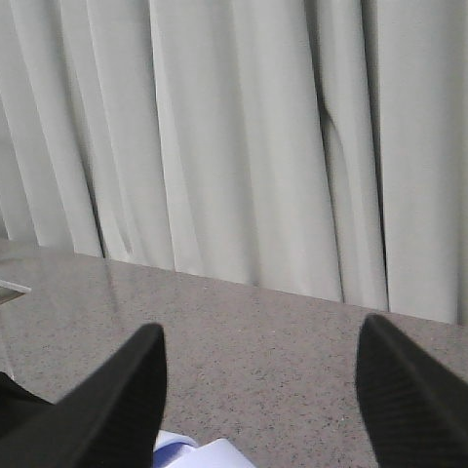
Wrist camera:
sideways and vertical correction to aim the gripper at the slipper near 207,452, in cm? Answer: left by 3.1 and down by 14.8
